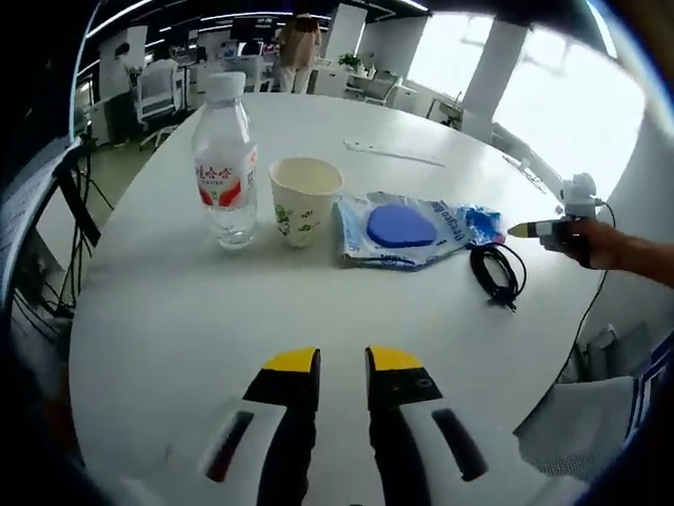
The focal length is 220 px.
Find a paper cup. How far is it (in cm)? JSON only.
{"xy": [305, 183], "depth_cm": 23.8}
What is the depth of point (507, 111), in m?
1.826
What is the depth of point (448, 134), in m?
0.894
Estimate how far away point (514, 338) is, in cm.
22.3
